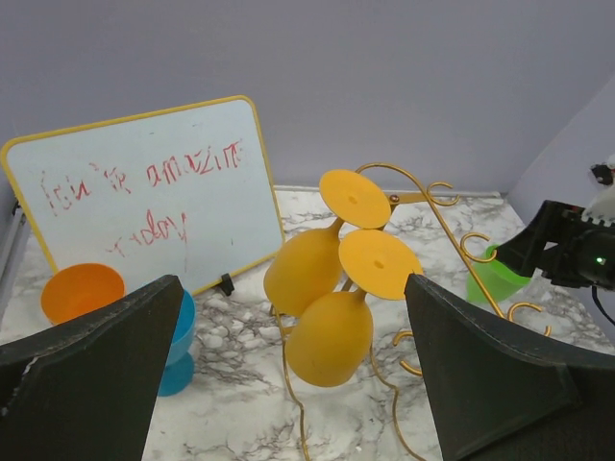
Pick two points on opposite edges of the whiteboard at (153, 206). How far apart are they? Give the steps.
Physical size ≈ 34.6 cm
Edges: (33, 229), (271, 184)
Size in pixels = sqrt((271 - 33)^2 + (229 - 184)^2) = 242 px
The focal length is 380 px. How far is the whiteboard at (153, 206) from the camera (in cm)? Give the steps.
Distance = focal length * physical size / size in pixels = 380 * 34.6 / 242 = 54.3 cm
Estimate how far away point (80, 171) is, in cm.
47.3
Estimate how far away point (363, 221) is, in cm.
34.2
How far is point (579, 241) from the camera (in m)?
0.438
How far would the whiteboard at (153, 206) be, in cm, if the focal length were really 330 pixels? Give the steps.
Distance = focal length * physical size / size in pixels = 330 * 34.6 / 242 = 47.2 cm
